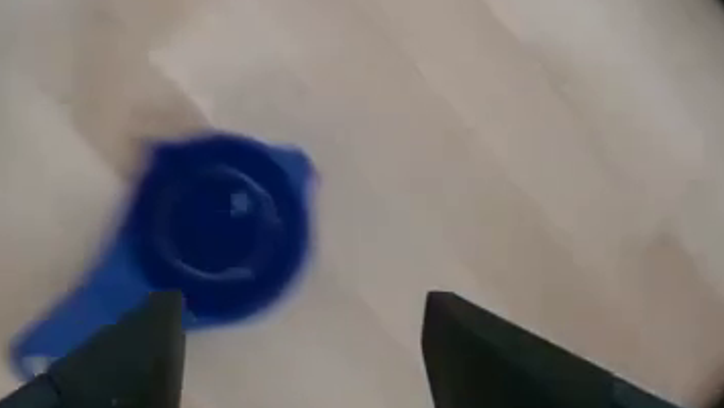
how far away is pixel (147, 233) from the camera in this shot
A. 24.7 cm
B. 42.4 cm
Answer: A
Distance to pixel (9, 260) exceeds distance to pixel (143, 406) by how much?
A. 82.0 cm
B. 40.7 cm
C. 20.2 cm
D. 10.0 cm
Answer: C
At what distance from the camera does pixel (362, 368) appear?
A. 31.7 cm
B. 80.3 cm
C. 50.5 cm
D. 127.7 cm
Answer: A
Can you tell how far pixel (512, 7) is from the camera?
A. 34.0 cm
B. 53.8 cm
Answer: A
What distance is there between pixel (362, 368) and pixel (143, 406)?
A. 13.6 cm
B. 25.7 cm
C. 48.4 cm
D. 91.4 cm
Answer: B
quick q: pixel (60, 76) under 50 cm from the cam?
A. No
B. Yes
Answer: B
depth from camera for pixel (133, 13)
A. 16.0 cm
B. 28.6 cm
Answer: B
